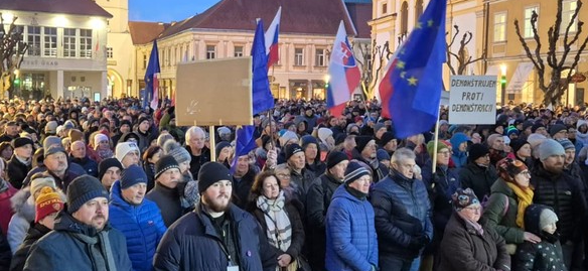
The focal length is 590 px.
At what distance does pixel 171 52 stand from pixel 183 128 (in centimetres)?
5415

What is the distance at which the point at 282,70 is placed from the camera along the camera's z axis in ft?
201

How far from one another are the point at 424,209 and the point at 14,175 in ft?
14.8

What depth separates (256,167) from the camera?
708 cm

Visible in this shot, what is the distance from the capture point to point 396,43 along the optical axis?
46.9 m

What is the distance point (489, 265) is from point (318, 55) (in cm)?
5858

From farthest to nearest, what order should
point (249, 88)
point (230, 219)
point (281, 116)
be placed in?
point (281, 116)
point (249, 88)
point (230, 219)

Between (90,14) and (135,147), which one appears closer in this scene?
(135,147)

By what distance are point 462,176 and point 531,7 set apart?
29738 mm

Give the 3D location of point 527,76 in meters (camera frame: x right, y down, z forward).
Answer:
(12.55, -3.25, 32.91)

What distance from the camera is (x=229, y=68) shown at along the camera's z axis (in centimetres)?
636

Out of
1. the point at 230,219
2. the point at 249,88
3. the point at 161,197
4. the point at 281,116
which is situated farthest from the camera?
the point at 281,116

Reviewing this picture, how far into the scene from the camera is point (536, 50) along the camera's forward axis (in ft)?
97.5

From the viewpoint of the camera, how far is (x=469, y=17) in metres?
39.1

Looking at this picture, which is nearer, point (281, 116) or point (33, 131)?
point (33, 131)

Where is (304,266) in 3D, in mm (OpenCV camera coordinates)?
(86, 1167, 5314)

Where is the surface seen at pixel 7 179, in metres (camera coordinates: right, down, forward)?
(-3.26, 0.51, 6.43)

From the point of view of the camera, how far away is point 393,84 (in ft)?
24.0

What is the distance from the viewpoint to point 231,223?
4094mm

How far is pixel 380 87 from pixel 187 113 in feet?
8.78

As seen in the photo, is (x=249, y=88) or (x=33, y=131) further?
(x=33, y=131)

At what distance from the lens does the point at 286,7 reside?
208ft

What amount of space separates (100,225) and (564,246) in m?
4.83
